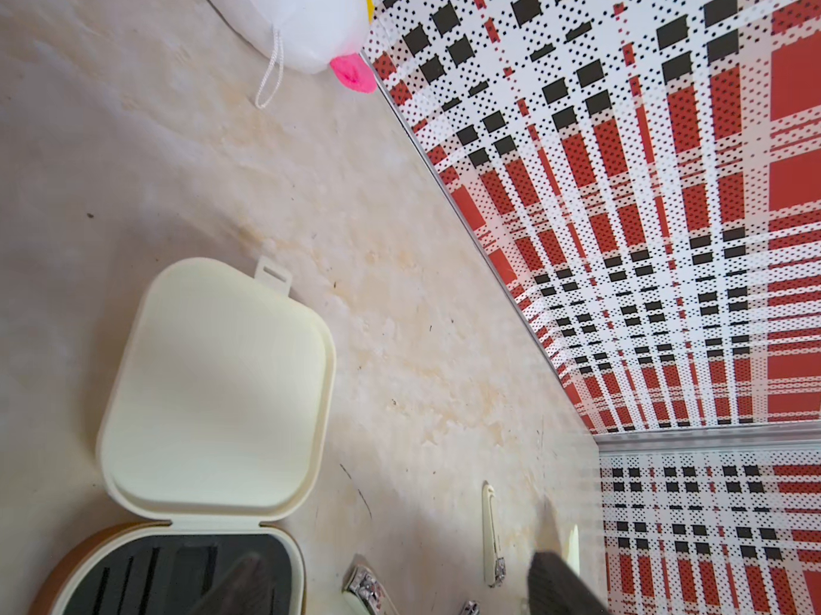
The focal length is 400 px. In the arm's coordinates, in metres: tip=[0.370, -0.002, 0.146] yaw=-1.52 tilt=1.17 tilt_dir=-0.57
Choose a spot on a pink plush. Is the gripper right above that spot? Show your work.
Pink plush: pixel (349, 65)
Spot straight below the gripper: (159, 552)
Offset right in the image ≈ 0.041 m
Offset up in the image ≈ 0.267 m
Image right, in the arm's axes = (cos(yaw), sin(yaw)) = (cos(-1.52), sin(-1.52)) = (0.051, -0.999)
Image up, in the arm's axes = (-sin(yaw), cos(yaw)) = (0.999, 0.051)
Move = offset right × image right + offset up × image up = 0.041 × (0.051, -0.999) + 0.267 × (0.999, 0.051) = (0.269, -0.027) m
Goal = tip + move = (0.370, -0.002) + (0.269, -0.027) = (0.639, -0.029) m
Distance to move = √(0.269² + (-0.027)²) = 0.270 m
Lined up (within 0.02 m)? 0.270 ≥ 0.02, so no
